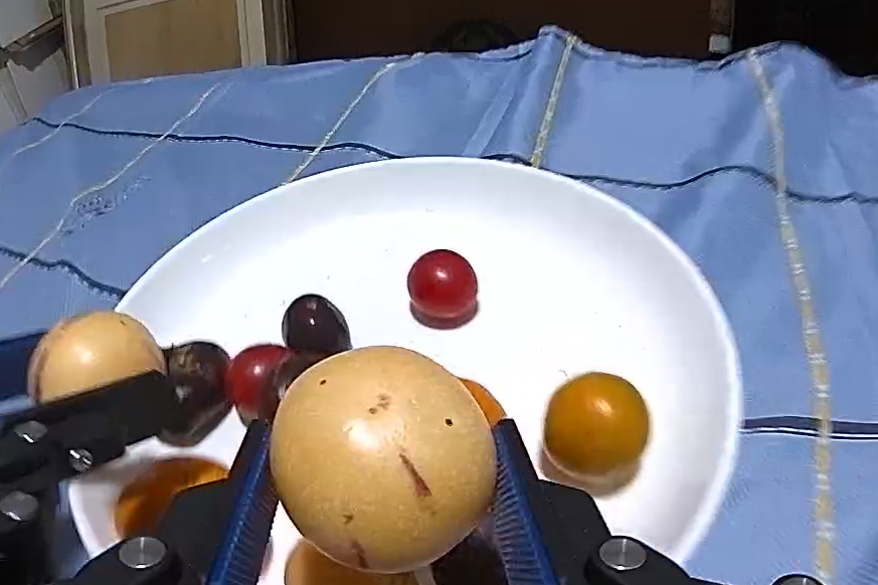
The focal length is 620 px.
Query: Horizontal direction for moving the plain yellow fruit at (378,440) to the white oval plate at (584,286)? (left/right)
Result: right
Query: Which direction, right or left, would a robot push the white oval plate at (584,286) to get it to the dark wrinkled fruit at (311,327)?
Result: left
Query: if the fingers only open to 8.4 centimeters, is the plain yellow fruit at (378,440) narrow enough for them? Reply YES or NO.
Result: YES
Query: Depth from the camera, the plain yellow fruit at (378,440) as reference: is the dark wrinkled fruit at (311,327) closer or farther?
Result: farther
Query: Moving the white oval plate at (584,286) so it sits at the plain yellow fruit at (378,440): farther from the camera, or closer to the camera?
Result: closer
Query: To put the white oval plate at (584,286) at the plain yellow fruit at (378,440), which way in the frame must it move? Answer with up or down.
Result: down
